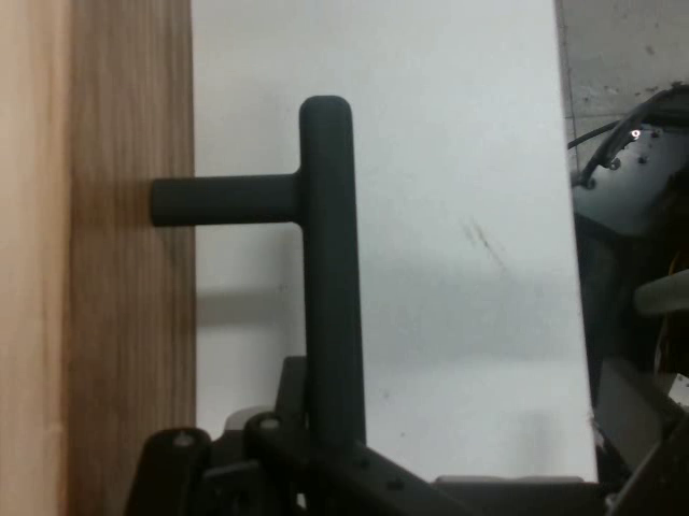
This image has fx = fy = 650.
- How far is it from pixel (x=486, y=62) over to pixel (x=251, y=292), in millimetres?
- 131 mm
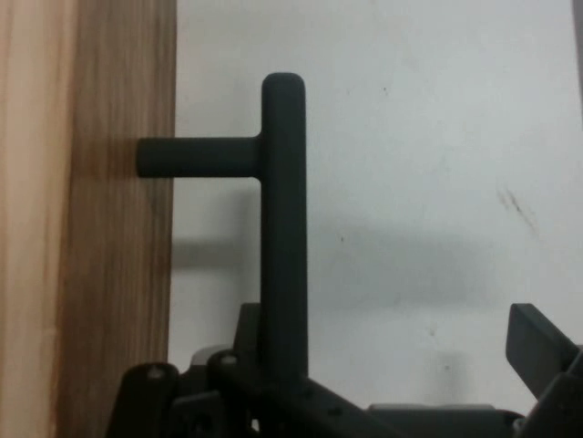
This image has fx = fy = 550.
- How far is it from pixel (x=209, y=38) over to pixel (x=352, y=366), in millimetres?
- 169 mm
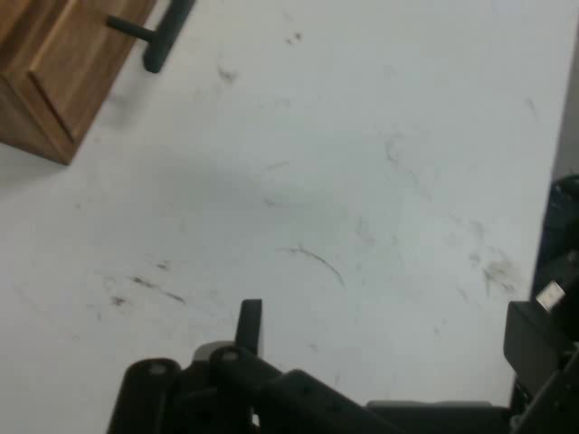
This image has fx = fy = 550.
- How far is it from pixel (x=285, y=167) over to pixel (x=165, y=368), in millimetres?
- 399 mm
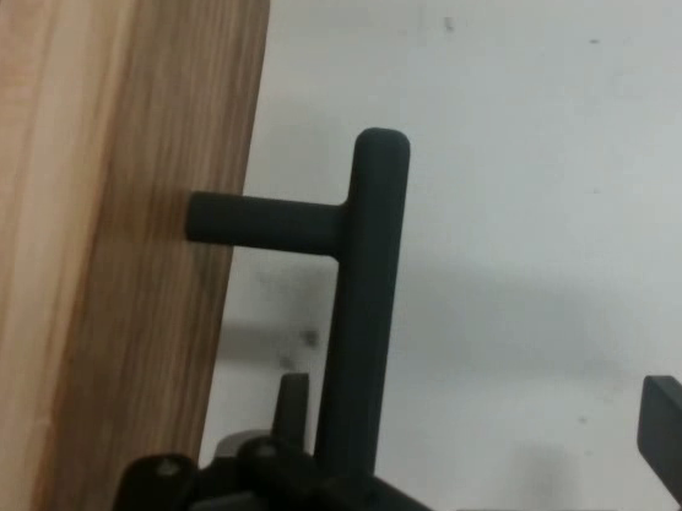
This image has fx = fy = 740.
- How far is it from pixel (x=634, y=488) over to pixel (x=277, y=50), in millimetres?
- 200 mm
